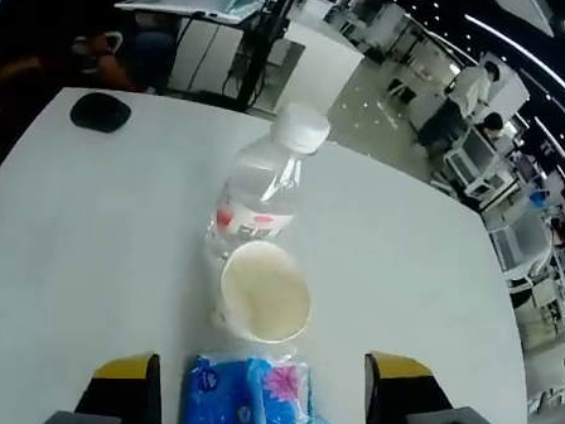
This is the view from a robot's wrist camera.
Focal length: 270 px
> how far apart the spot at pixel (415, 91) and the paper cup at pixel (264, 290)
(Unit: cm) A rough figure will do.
About 526cm.
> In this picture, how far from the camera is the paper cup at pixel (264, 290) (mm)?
About 180mm from the camera.
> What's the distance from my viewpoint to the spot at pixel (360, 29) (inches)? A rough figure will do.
About 178in.
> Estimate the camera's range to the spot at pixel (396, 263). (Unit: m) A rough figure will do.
The depth is 0.39m.
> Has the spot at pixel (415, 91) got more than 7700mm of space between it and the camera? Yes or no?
No
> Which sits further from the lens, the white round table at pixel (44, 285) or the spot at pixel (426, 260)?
The spot at pixel (426, 260) sits farther back.
